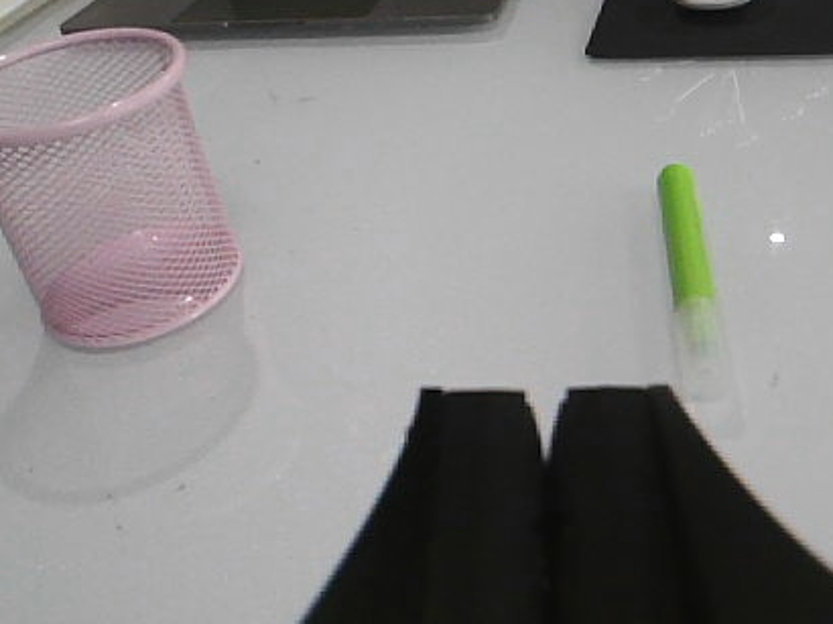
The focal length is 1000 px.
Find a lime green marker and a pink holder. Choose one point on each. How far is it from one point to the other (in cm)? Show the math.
Lime green marker: at (695, 318), depth ≈ 37.0 cm
Pink holder: at (74, 131), depth ≈ 34.5 cm
Offset across the image ≈ 22.8 cm
Depth offset = 37.0 - 34.5 = 2.5 cm
Straight-line distance = √(offset across the image² + depth offset²) = √(22.8² + 2.5²) = 22.9 cm
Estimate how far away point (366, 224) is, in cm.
45.2
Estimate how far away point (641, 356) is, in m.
0.360
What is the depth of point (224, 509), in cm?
32.2
